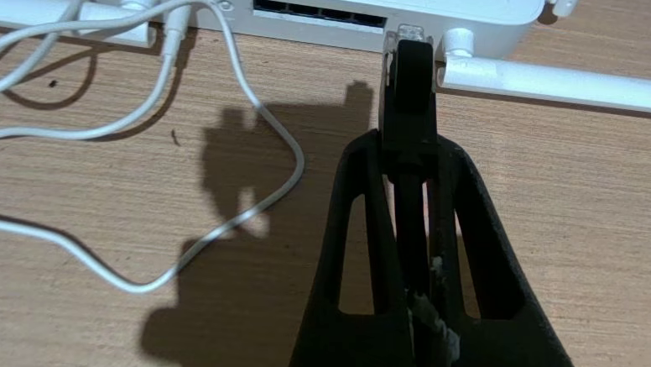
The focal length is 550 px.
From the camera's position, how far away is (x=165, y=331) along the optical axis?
197 millimetres

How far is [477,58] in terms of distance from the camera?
0.717 feet

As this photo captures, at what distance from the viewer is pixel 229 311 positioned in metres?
0.200

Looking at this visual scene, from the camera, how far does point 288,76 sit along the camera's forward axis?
0.774 ft

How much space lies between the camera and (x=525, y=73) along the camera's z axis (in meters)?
0.217

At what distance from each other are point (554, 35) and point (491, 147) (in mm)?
71

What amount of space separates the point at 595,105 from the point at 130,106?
19.2 centimetres

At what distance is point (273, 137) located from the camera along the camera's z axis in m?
0.225

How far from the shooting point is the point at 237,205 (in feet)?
0.703

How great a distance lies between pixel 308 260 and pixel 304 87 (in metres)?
0.075

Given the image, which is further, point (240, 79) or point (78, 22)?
point (240, 79)

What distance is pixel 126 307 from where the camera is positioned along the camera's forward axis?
0.654ft

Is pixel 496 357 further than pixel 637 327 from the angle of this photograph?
No

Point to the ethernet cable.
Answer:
(409, 33)

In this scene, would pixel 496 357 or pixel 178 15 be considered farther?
pixel 178 15

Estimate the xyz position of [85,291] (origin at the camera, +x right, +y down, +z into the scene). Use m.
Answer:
(-0.086, 0.039, 0.200)

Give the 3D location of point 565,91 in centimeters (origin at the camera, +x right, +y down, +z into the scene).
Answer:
(9.8, -3.8, 21.8)

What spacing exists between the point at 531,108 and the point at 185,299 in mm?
165
